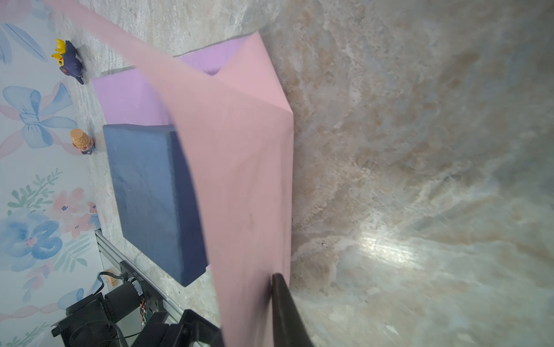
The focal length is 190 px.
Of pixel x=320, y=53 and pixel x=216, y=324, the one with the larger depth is pixel x=320, y=53.
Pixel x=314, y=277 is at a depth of 7.4 inches.
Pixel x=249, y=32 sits 6.9 inches from the camera.
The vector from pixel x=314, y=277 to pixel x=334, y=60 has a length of 6.9 inches.
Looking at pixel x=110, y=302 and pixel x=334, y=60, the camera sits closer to pixel x=334, y=60.
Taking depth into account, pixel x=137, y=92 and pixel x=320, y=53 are 11.6 inches apart.
